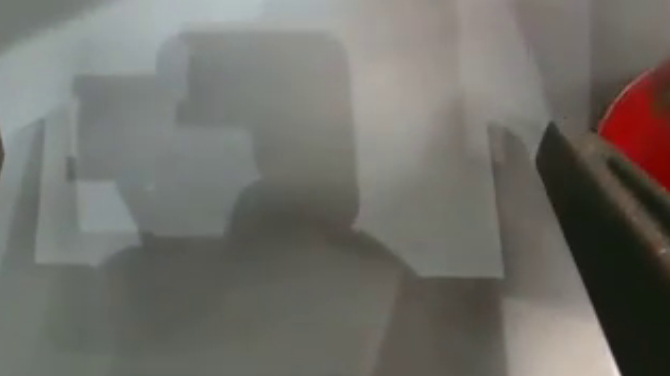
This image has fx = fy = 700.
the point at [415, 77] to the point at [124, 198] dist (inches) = 2.6
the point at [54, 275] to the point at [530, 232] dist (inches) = 3.7
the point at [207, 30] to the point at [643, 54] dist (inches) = 3.7
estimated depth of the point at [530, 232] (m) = 0.144
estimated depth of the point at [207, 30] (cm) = 15.3
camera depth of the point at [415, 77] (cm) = 15.3
